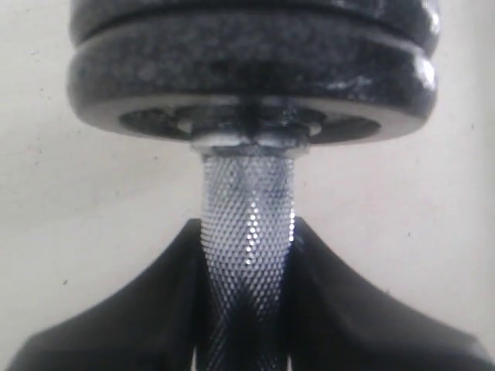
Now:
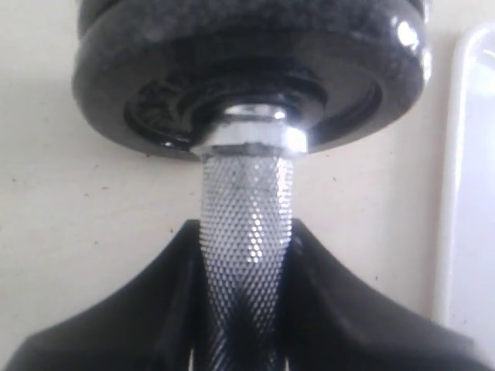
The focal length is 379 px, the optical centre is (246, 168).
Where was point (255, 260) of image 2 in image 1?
moved
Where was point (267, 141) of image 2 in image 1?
moved
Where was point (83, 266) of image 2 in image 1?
[194, 157]
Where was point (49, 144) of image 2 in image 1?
hidden
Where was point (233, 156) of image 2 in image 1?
moved
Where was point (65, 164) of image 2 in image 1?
hidden
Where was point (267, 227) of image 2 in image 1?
moved
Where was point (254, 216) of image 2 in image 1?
moved
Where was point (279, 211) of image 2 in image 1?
moved
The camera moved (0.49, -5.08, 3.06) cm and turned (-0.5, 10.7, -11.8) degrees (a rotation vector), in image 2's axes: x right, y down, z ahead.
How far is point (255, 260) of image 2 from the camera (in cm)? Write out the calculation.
Same point in image 1: it moved, so can't triangulate
Estimated depth ≈ 9.2 cm
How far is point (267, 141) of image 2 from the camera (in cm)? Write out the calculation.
Same point in image 1: it moved, so can't triangulate
Estimated depth ≈ 8.9 cm
